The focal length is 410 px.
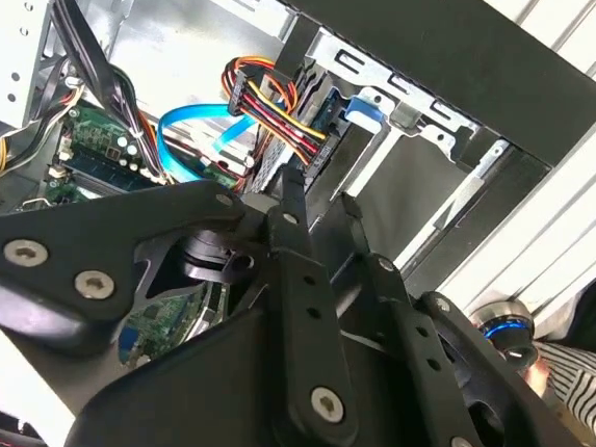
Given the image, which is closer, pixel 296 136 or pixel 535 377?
pixel 296 136

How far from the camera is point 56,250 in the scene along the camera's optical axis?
0.069m

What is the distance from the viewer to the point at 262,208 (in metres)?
0.123

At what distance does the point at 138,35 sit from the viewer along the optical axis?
1.024 feet

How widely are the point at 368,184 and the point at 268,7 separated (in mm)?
223

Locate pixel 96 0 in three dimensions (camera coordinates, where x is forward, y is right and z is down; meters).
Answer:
(0.246, -0.123, -0.136)

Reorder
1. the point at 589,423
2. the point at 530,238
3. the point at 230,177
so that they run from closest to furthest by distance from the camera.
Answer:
1. the point at 230,177
2. the point at 530,238
3. the point at 589,423

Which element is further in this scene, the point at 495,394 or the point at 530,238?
the point at 530,238

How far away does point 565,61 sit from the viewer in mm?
164

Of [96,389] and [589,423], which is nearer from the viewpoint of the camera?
[96,389]

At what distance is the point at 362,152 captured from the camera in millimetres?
203

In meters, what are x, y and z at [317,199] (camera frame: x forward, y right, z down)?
(0.217, 0.010, -0.013)

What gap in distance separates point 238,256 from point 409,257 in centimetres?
13.4

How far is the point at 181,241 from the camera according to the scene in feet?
0.326

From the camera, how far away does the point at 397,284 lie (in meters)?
0.117

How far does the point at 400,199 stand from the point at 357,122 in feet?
0.394

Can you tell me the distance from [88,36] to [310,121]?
11.7cm

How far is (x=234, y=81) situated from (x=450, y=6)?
95mm

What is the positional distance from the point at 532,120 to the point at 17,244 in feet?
0.611

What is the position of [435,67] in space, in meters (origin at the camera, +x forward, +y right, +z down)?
(0.162, 0.053, -0.061)

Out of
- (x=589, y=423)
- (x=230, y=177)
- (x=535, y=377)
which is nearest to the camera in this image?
(x=230, y=177)

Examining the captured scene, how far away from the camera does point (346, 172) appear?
0.685 ft

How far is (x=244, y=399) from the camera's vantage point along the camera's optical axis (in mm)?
65
